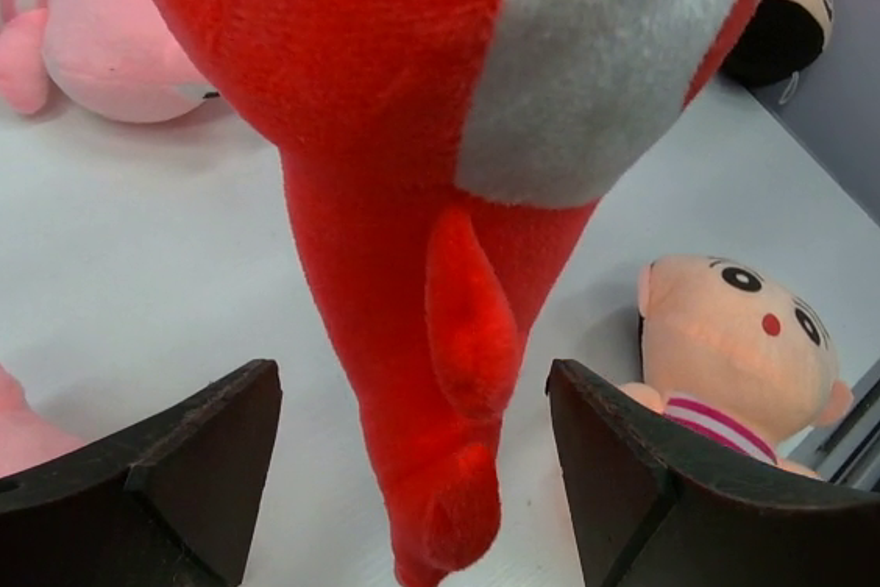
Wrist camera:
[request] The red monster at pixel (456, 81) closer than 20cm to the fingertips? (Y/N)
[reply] Y.
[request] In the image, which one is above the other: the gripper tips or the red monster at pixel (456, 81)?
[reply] The red monster at pixel (456, 81).
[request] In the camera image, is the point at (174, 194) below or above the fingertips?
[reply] Above.
